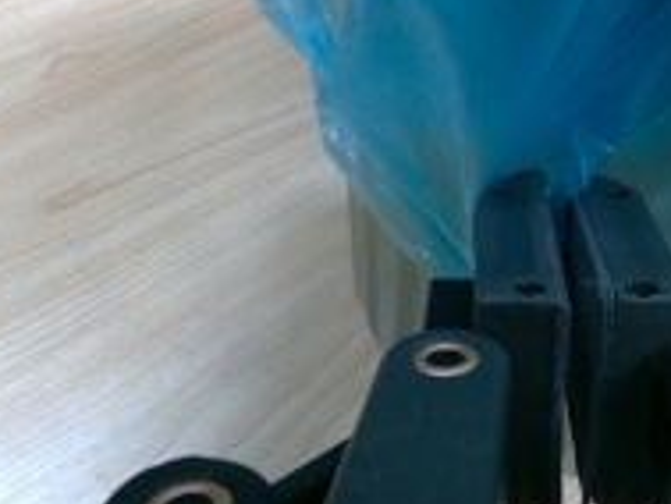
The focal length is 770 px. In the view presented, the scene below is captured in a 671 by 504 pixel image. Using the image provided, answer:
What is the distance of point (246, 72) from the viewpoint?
12.33 inches

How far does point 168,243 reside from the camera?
0.874 ft

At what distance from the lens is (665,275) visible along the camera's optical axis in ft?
0.254

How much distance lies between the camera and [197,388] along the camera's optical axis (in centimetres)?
23.8

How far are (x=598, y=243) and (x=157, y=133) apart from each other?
23.1 cm

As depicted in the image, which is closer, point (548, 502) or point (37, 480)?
point (548, 502)

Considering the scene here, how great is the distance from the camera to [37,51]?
31.4 cm

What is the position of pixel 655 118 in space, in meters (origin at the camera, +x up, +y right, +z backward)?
(0.018, 0.044, -0.099)

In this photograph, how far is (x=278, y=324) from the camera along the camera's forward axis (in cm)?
25.0

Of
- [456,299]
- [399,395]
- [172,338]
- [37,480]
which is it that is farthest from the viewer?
[172,338]

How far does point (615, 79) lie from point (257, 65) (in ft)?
0.762

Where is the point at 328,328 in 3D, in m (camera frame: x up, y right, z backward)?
(-0.024, -0.001, -0.249)

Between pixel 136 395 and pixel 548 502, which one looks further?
pixel 136 395

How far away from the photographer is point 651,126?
0.326ft

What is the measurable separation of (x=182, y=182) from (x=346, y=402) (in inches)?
3.91

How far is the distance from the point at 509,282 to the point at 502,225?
0.045ft

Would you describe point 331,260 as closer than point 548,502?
No

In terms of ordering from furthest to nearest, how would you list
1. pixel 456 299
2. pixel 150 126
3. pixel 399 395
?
pixel 150 126 → pixel 456 299 → pixel 399 395

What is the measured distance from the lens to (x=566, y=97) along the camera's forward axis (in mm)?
97

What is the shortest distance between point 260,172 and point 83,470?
11.3 cm

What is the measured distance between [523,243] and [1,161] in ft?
0.781

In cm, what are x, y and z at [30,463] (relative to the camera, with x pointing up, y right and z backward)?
(-5.6, -7.9, -22.5)

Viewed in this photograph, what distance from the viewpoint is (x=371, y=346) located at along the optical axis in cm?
24.6
